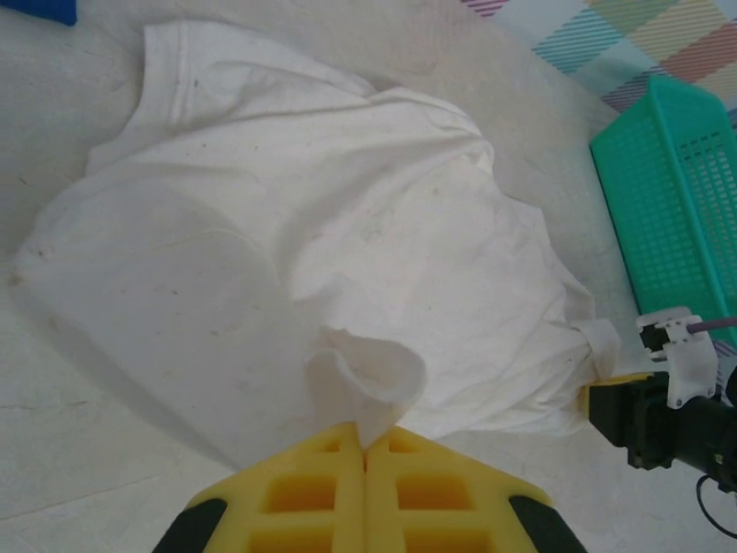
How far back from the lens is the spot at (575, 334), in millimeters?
439 mm
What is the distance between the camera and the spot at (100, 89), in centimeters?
28.7 cm
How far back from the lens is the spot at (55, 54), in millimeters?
277 mm
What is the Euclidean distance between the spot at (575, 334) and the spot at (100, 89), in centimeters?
44.2 cm
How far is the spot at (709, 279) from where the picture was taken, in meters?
0.509 m
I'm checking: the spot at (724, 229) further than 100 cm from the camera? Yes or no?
no
